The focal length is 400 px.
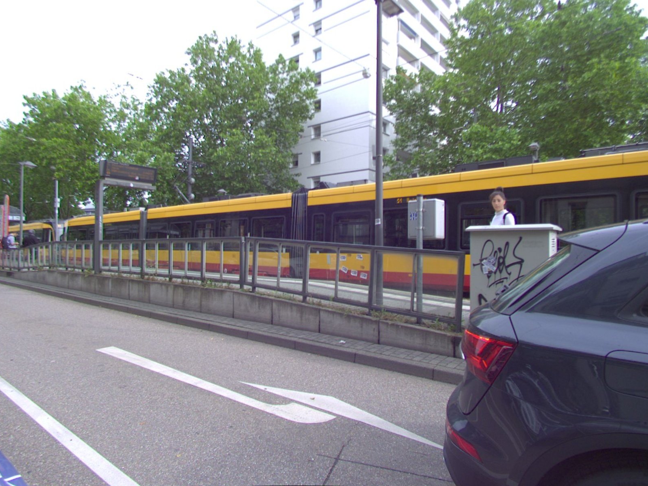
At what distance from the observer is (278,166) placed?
126 ft

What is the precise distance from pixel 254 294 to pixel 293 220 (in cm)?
765

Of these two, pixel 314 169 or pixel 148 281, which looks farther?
pixel 314 169

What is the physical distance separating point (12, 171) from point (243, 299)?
186ft

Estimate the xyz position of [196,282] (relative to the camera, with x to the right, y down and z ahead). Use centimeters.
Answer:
(-262, 80, 815)

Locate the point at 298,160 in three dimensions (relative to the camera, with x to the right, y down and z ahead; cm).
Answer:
(-284, -895, 4518)

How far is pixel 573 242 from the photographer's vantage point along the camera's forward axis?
2066 millimetres

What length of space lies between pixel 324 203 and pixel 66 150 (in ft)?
118

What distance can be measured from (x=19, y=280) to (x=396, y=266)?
47.0 feet

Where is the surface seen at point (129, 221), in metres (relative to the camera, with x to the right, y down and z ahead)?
(-10.75, -1.15, 21.75)

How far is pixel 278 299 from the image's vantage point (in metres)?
6.50

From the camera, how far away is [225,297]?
7254 mm

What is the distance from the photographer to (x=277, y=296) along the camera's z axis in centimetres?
667

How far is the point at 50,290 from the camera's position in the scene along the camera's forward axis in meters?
12.0

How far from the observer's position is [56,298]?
11.1 metres

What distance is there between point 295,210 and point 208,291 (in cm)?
712

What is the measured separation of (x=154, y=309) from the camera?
8346 millimetres

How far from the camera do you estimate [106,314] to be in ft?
28.3

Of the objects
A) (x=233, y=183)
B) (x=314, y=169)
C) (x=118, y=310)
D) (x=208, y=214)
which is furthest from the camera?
(x=314, y=169)

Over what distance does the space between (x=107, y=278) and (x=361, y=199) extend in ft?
24.7

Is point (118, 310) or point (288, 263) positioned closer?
point (118, 310)

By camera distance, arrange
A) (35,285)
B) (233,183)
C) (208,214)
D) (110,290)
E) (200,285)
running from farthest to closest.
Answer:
(233,183) > (208,214) > (35,285) > (110,290) > (200,285)

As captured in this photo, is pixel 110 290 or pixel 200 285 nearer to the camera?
pixel 200 285
